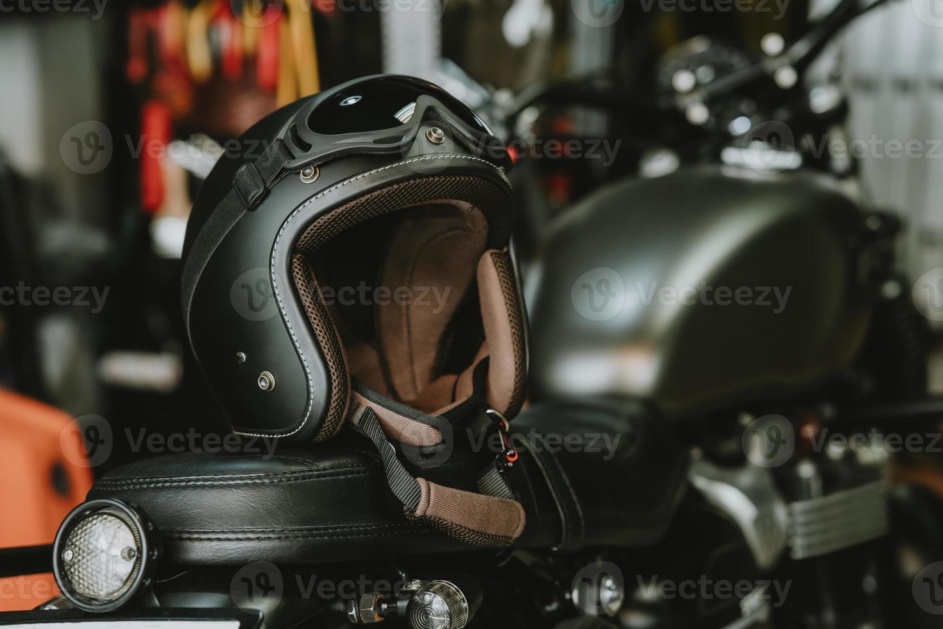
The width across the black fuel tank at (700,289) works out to 24.4 centimetres.
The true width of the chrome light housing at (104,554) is 7.2 centimetres.
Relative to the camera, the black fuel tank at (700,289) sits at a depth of 129.8 centimetres.
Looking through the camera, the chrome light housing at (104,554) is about 89.7 centimetres away.
